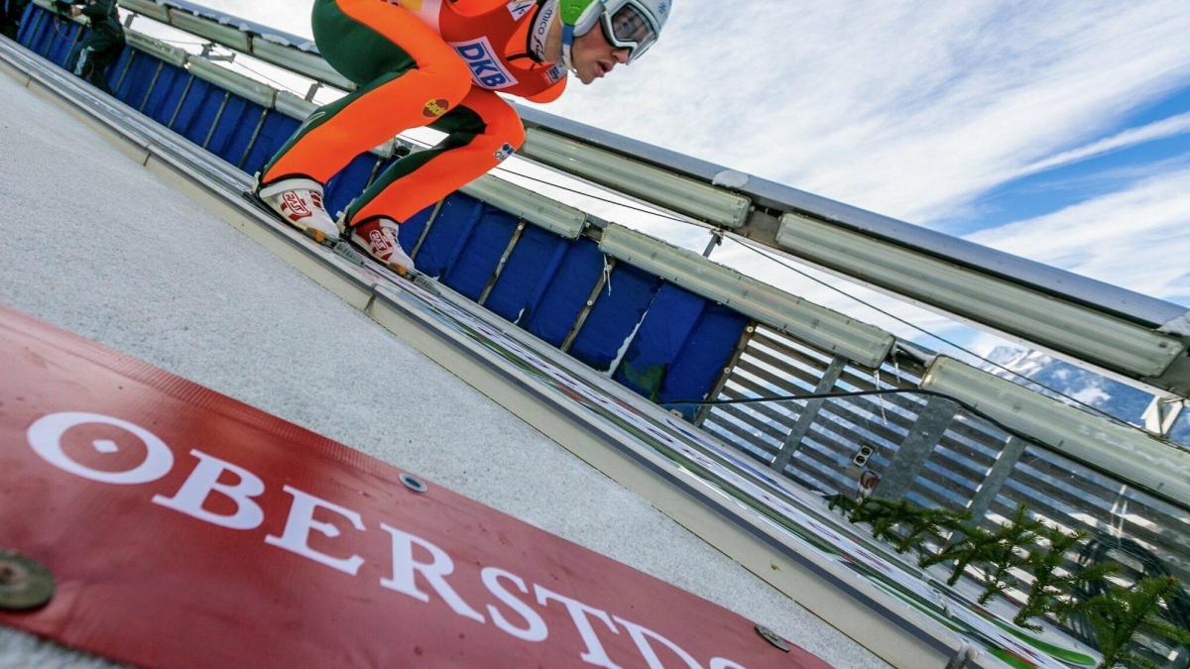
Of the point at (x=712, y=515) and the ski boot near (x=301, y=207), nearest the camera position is the point at (x=712, y=515).
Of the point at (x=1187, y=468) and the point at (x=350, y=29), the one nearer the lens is the point at (x=350, y=29).
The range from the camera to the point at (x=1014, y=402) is 9.1 ft.
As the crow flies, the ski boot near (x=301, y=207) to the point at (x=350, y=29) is 1.9 ft.
